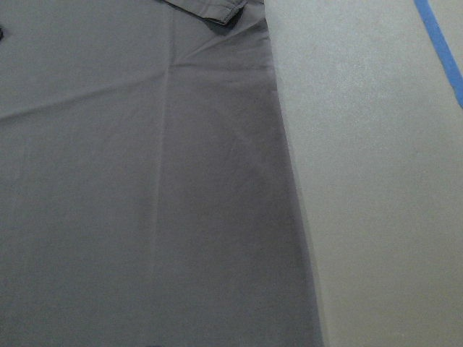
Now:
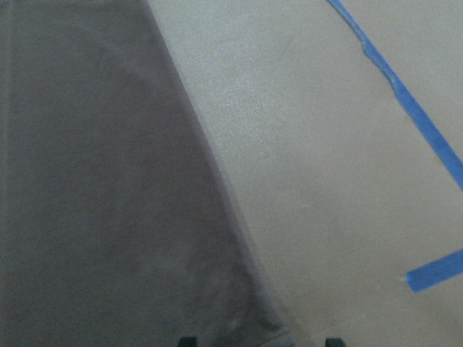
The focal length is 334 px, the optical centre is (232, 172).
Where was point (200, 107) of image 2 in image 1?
[308, 217]
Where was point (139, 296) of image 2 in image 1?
out of view
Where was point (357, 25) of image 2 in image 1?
out of view
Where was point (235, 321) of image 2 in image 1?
out of view
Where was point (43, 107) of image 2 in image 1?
[182, 184]
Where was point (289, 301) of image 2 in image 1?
out of view
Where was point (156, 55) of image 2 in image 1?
[278, 153]
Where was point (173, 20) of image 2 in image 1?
[298, 117]
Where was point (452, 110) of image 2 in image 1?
out of view
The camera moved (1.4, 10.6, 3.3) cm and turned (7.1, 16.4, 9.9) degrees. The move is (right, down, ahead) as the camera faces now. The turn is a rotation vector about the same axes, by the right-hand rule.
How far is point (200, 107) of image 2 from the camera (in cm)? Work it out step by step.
Same point in image 1: (308, 217)
Lens distortion: small
With the camera's turn undone = (308, 217) rotated by (-7.1, -16.4, -9.9) degrees = (222, 253)
Parallax in y = 253 - 107 = 146 px
Pixels from centre = 253 - 172 = 81 px
Depth = (focal length * move down - pixels from centre * move ahead) / parallax = (334 * 10.6 - 81 * 3.3) / 146 = (3540.4 - 267.3) / 146 = 3273.1 / 146 = 22.4 cm
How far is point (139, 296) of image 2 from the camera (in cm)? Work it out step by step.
Same point in image 1: out of view, so can't triangulate
Estimated depth ≈ 17.7 cm
